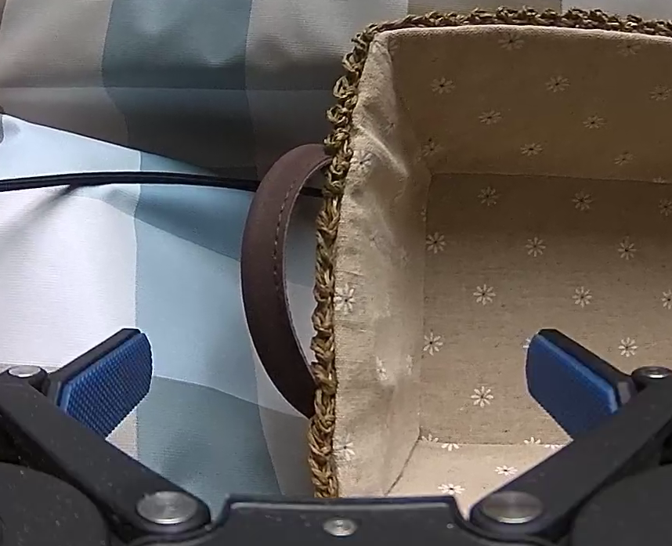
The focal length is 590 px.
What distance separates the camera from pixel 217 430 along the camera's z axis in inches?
7.55

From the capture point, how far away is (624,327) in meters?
0.25

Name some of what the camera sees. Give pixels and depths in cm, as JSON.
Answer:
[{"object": "woven basket", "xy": [337, 189], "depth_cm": 18.1}]

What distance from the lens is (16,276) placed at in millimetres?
176

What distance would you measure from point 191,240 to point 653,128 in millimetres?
198

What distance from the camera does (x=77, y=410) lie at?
9.9cm

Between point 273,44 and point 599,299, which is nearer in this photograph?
point 273,44

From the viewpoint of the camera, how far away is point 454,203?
0.26 m

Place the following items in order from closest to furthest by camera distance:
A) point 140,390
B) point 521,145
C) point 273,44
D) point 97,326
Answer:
point 140,390 < point 97,326 < point 273,44 < point 521,145

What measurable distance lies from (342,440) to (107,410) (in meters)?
0.08

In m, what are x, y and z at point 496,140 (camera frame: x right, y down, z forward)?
(0.070, -0.057, 0.243)

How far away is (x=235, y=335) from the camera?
21.4 cm

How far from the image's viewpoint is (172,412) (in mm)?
184

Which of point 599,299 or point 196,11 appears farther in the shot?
point 599,299

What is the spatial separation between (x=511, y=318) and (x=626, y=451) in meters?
0.19

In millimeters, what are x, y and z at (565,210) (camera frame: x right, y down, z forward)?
(107, -27, 258)

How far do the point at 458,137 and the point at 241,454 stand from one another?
0.16 m

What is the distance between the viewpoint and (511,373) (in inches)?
9.74
